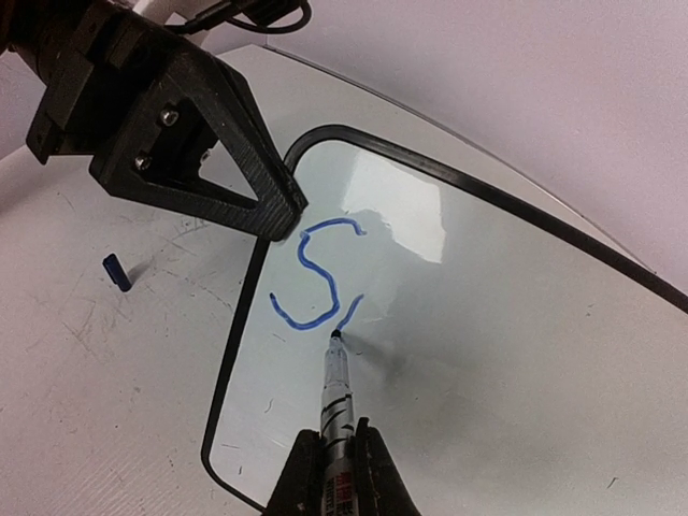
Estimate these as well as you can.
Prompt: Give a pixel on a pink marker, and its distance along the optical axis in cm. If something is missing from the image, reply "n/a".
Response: n/a

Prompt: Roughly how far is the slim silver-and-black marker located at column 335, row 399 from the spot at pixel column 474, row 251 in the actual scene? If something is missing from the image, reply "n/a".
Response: 6.8 cm

